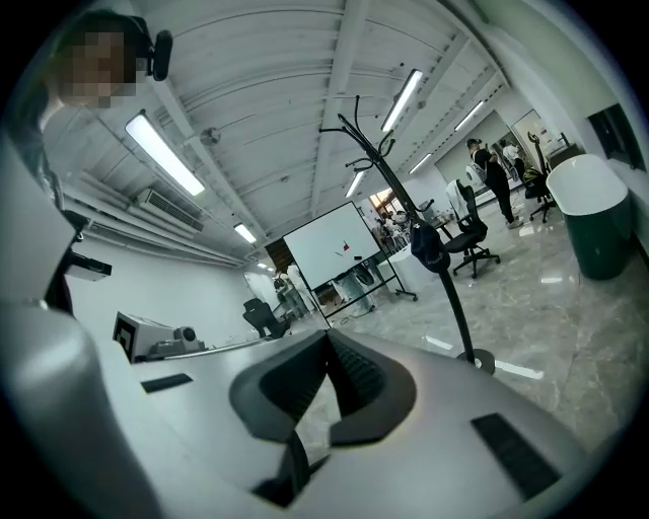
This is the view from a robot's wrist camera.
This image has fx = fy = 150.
What distance separates the cap at column 429, row 245 from the camera? In feet, please. Format: JSON
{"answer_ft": 1.8}
How far does point column 367, row 251 lie from the point of view of this shot? In feet, please. Format: JSON
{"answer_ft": 7.2}
Which object lies further away from the lens, point column 199, row 149 or point column 261, row 171? Format: JSON
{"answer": "point column 261, row 171"}
How far does the camera sit from point column 263, row 240? In feet, please. Format: JSON
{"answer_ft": 15.0}
Ranking point column 270, row 197 and point column 428, row 163 by distance from the camera, which comes out farther? Format: JSON
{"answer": "point column 428, row 163"}
Estimate the camera's range to point column 191, row 312. In feet, please. Format: JSON
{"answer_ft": 7.3}
